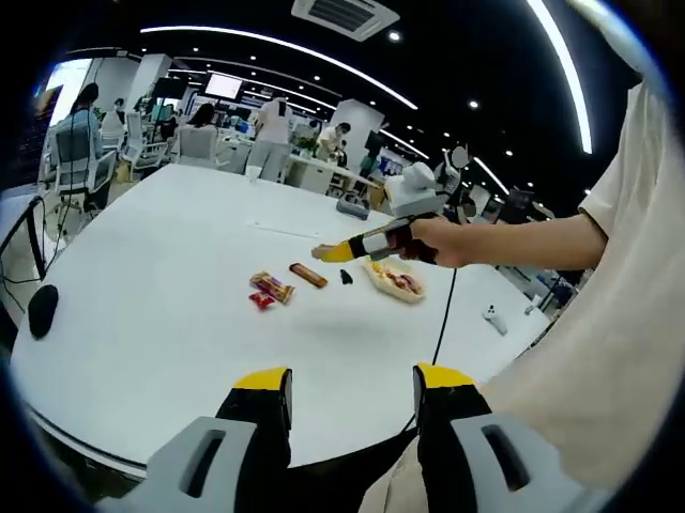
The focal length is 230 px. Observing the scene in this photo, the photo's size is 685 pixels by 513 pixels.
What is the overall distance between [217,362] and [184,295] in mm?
127

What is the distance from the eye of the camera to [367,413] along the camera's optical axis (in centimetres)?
25.3

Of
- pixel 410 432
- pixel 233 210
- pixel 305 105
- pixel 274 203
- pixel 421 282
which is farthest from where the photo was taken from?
pixel 305 105

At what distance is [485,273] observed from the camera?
59.93 inches

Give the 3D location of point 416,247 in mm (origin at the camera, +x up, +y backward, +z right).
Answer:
(25, -329, 100)

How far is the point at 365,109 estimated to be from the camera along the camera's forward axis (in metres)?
4.86

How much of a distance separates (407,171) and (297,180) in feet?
9.47

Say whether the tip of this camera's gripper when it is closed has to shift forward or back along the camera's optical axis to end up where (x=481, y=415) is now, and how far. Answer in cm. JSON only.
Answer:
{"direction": "back", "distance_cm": 6.7}

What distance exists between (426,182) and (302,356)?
302 millimetres

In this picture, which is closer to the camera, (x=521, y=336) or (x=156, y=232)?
(x=156, y=232)

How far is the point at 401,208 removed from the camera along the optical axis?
30.7 cm

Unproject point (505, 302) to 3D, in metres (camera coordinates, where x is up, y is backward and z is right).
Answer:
(-0.221, -1.056, 0.883)

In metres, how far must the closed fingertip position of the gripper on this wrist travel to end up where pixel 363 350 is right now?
0.25

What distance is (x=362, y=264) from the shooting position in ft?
2.11

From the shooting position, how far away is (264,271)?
0.41 meters

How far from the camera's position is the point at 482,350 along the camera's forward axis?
51.1 cm

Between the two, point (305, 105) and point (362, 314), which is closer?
point (362, 314)

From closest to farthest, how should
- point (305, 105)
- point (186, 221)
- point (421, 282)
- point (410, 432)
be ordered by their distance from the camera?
point (410, 432)
point (186, 221)
point (421, 282)
point (305, 105)

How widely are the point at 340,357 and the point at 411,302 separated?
311mm

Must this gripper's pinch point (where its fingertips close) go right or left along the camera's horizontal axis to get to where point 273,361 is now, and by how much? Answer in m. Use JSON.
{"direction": "left", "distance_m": 0.097}

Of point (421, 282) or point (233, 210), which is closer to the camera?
point (233, 210)

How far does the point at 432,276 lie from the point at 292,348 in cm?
68.8

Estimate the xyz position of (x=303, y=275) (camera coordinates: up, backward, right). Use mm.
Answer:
(-23, -466, -95)

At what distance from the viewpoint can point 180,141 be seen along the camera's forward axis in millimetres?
1351

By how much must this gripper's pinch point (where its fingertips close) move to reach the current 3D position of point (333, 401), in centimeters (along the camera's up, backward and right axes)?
(-12.4, -12.7, -1.8)

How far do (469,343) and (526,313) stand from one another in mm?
987

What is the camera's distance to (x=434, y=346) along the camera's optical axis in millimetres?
445
